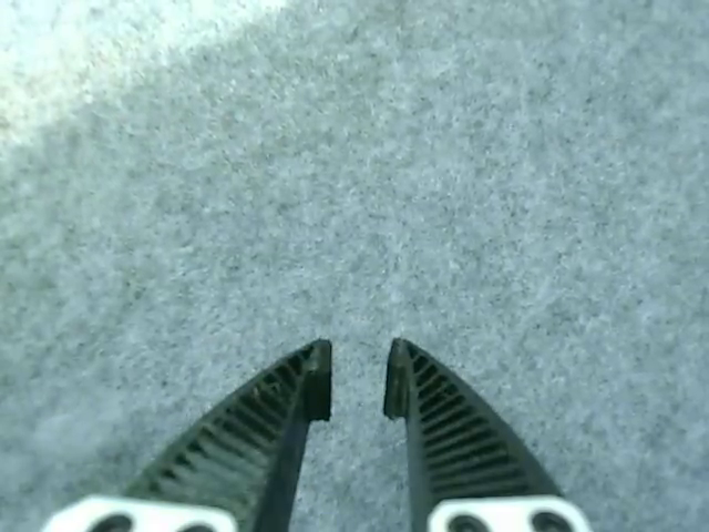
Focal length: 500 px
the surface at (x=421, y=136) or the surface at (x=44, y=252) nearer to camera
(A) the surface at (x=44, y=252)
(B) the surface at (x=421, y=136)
A
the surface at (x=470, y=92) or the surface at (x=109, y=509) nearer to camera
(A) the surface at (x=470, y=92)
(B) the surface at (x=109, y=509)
B
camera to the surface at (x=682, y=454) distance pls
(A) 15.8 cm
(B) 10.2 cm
A
